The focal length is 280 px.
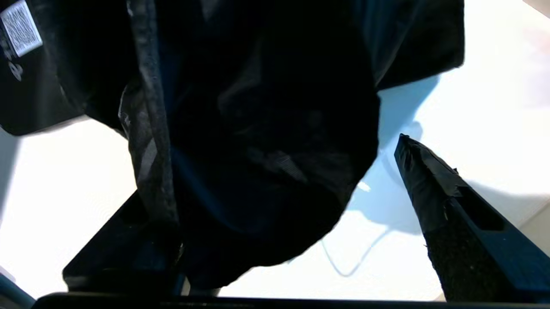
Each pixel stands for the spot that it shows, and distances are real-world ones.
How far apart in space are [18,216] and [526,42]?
18.91 inches

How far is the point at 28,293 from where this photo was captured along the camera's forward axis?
0.960 feet

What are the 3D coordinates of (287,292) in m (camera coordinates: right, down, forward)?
(0.015, 0.167, 0.336)

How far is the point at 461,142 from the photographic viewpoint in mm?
263

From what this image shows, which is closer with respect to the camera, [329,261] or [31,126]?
[31,126]

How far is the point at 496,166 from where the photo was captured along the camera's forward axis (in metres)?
0.264

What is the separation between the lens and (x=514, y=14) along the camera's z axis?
0.229m

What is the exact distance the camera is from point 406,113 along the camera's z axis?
262 mm

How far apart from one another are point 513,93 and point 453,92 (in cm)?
5.0

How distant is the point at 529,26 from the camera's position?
22.9cm

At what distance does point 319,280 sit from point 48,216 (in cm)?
28.8

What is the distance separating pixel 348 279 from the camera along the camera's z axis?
323 millimetres

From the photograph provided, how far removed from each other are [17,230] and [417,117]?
15.60 inches

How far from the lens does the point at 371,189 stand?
0.288 meters

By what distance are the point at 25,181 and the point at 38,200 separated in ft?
0.065

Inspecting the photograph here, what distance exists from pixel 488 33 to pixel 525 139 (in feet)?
0.342

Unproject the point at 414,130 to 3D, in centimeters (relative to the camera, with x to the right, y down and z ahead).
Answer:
(13.3, -2.4, 26.5)

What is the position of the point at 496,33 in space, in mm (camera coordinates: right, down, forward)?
(189, -105, 234)

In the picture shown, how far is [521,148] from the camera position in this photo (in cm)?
25.7
